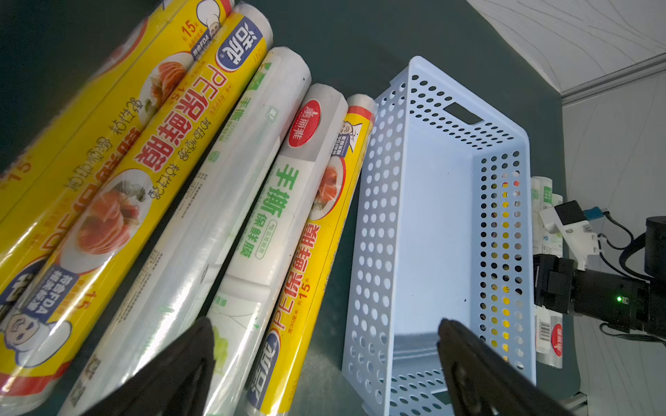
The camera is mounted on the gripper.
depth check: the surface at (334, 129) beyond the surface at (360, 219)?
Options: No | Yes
No
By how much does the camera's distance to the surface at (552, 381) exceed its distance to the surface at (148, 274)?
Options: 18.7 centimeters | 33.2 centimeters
33.2 centimeters
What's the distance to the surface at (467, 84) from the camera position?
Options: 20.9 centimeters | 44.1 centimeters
44.1 centimeters
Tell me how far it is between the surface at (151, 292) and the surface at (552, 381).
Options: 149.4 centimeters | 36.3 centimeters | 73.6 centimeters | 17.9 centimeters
73.6 centimeters
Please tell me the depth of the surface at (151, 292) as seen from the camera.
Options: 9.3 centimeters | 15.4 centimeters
15.4 centimeters
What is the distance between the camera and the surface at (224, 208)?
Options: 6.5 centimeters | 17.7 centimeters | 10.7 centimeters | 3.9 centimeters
17.7 centimeters
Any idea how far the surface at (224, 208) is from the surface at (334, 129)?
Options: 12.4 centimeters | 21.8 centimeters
12.4 centimeters
